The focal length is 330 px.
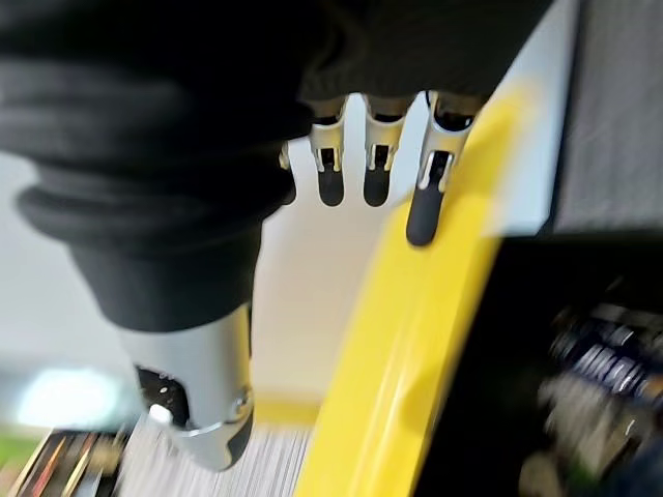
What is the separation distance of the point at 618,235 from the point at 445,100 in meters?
0.244

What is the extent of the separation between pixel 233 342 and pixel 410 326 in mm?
79

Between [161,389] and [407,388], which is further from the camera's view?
[407,388]

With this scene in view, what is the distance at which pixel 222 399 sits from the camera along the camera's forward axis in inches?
3.13

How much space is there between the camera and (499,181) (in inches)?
5.59

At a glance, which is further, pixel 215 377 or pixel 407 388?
pixel 407 388

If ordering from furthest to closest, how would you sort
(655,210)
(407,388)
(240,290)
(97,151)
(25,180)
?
(655,210)
(25,180)
(407,388)
(240,290)
(97,151)

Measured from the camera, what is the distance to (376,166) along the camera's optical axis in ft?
0.509

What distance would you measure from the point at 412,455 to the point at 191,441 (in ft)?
0.270

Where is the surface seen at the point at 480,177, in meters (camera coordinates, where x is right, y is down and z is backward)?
(0.072, -0.038, -0.144)

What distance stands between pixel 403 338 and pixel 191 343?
3.50 inches

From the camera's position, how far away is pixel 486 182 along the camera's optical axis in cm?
14.3

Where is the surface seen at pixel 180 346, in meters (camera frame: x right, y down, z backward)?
(-0.029, 0.017, -0.068)

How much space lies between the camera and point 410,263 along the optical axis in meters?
0.149

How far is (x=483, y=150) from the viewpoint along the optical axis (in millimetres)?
147

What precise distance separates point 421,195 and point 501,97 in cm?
6.5

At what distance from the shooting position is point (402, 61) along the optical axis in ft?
0.206

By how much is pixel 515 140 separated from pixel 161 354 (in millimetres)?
162

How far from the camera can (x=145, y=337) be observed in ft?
0.220

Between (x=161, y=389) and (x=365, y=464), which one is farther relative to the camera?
(x=365, y=464)

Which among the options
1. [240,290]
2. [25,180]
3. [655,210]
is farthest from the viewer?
[655,210]

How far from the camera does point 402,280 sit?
0.482 feet

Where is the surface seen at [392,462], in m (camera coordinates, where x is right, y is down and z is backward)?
(0.028, 0.074, -0.120)
